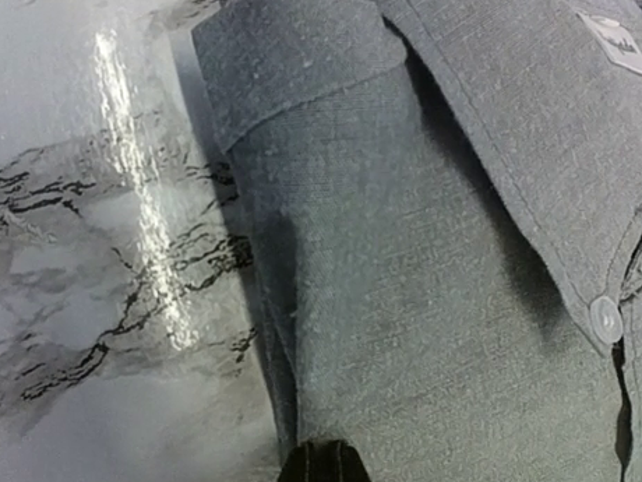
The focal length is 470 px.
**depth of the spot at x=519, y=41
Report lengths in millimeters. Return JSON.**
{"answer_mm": 88}

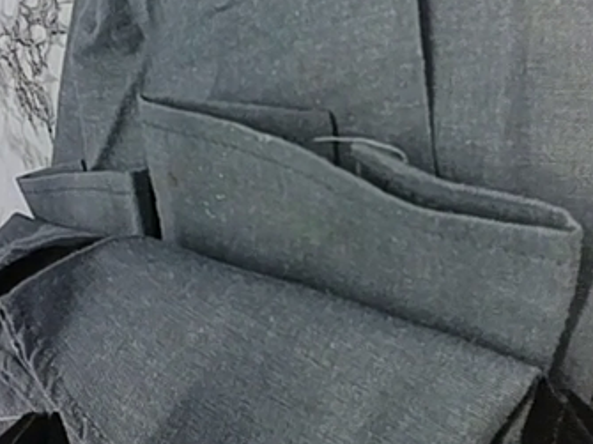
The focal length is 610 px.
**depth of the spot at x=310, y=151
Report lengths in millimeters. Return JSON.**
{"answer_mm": 152}

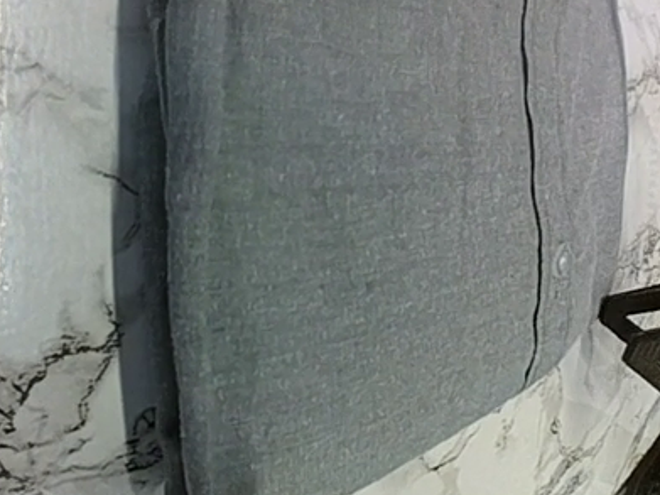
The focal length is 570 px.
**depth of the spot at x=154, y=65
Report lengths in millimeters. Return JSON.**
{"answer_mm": 109}

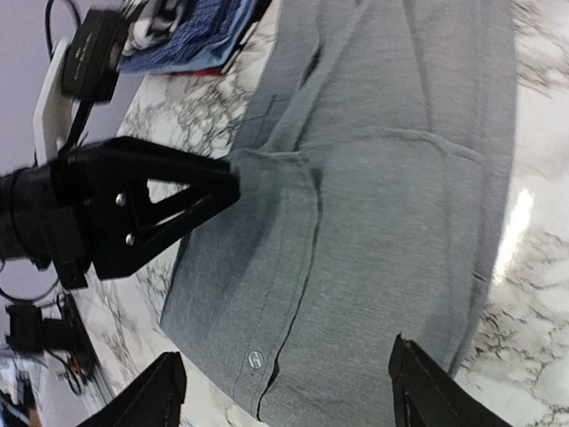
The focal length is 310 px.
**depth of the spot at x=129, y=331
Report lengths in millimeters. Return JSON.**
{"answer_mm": 348}

